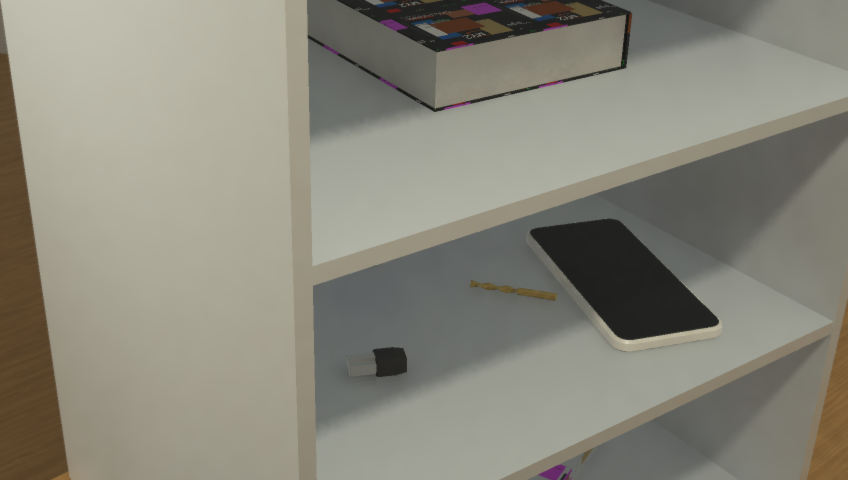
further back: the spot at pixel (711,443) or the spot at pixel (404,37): the spot at pixel (711,443)
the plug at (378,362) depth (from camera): 66 centimeters
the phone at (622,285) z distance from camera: 74 centimeters
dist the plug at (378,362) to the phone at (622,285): 18 centimeters
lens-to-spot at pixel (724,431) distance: 83 centimeters
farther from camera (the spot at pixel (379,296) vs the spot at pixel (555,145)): the spot at pixel (379,296)
